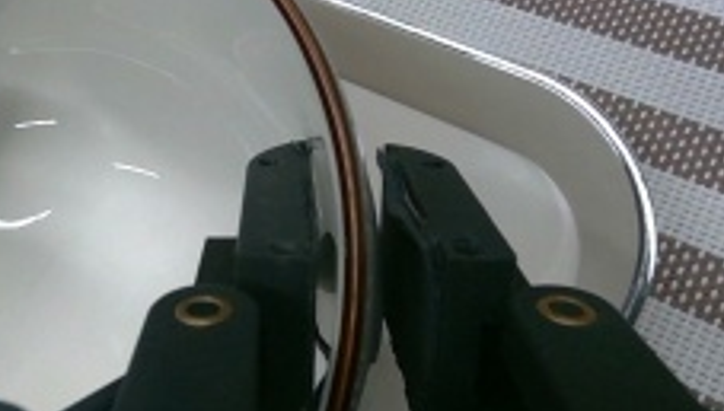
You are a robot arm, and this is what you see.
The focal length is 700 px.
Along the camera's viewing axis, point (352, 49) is 0.142m out.
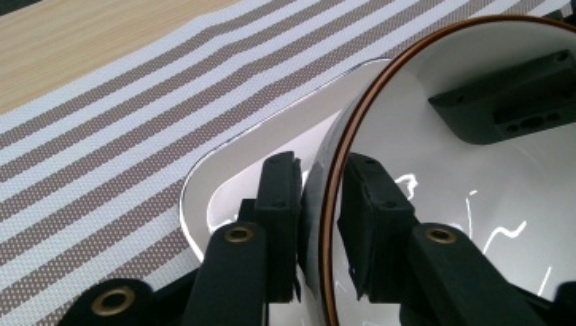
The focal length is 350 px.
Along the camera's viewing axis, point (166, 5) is 0.257m out.
